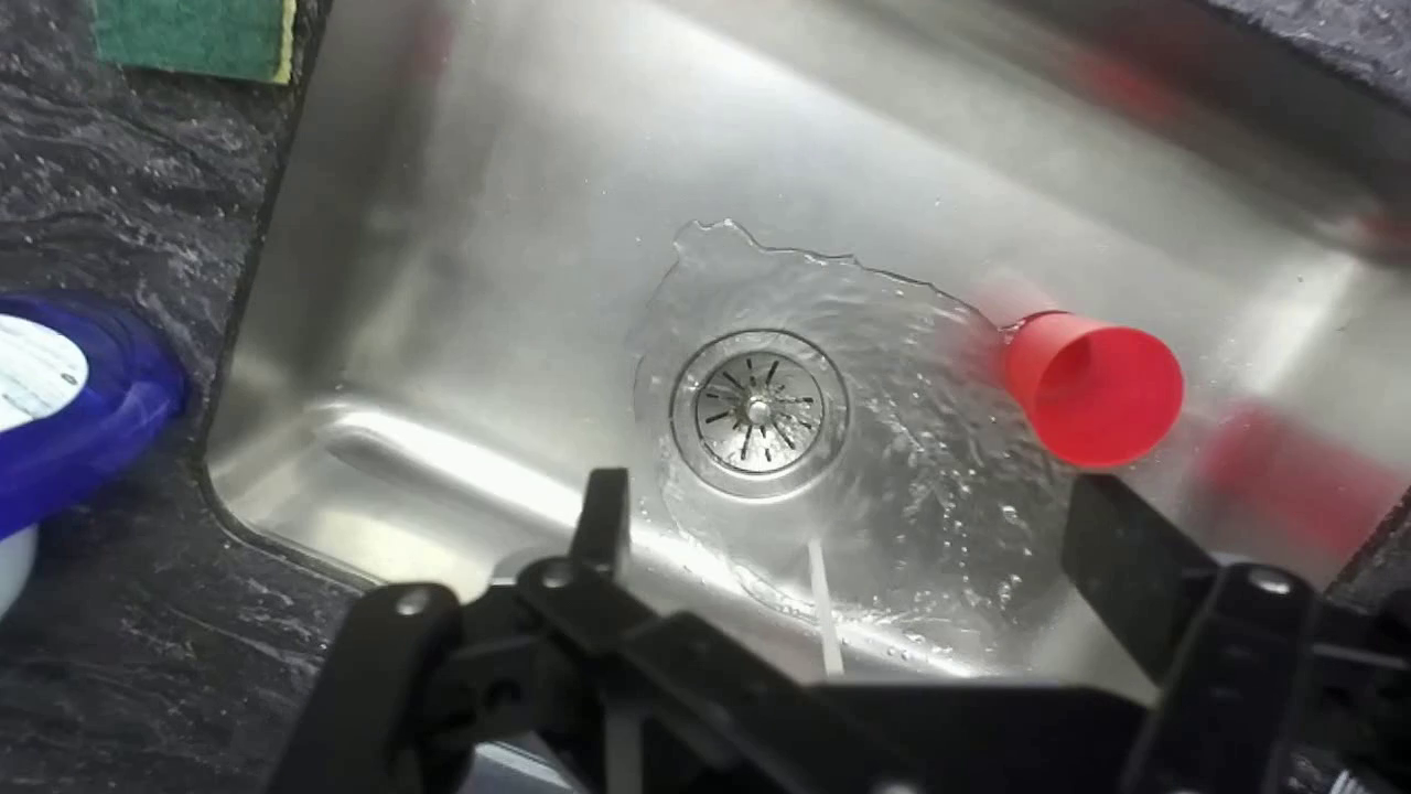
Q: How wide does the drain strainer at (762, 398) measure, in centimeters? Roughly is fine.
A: Roughly 11 cm.
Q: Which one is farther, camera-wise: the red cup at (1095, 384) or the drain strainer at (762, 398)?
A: The drain strainer.
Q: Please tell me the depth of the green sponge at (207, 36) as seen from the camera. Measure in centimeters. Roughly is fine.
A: Roughly 31 cm.
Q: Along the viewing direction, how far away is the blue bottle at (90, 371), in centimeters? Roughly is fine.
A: Roughly 30 cm.
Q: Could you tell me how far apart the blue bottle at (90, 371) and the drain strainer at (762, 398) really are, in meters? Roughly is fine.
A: Roughly 0.34 m.
